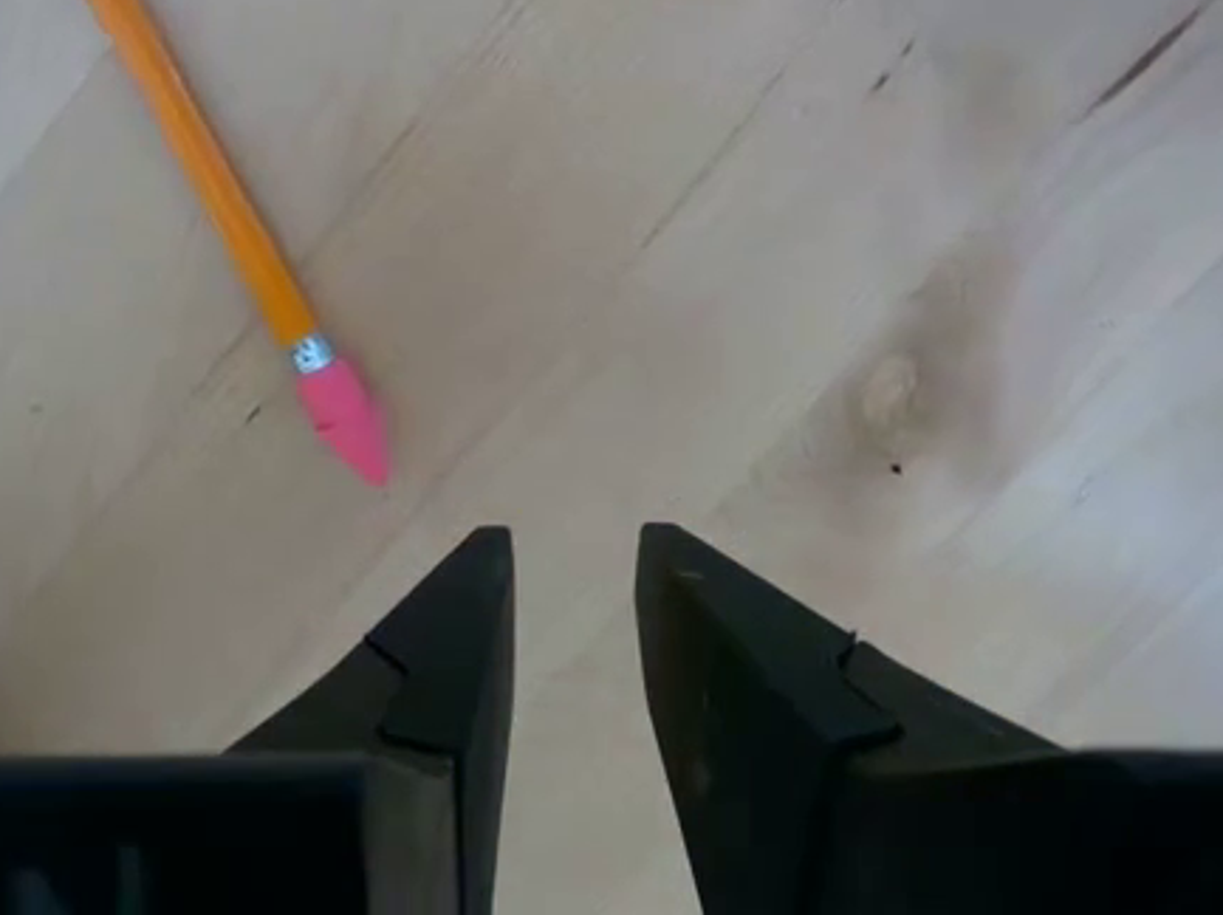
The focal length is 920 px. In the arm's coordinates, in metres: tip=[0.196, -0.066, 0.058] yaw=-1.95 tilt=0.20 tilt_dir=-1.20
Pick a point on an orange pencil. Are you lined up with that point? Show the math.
Orange pencil: pixel (329, 388)
Where the gripper would land: (487, 441)
Error right in the picture ≈ -0.030 m
Error up in the picture ≈ 0.013 m
Picture right, in the arm's axes = (cos(yaw), sin(yaw)) = (cos(-1.95), sin(-1.95)) = (-0.370, -0.929)
Picture up, in the arm's axes = (-sin(yaw), cos(yaw)) = (0.929, -0.370)
Move = error right · picture right + error up · picture up = -0.030 · (-0.370, -0.929) + 0.013 · (0.929, -0.370) = (0.023, 0.023) m
New position = tip + move = (0.196, -0.066) + (0.023, 0.023) = (0.219, -0.043) m
Length of the move = √(0.023² + 0.023²) = 0.033 m
Lined up (within 0.02 m)? 0.033 ≥ 0.02, so no
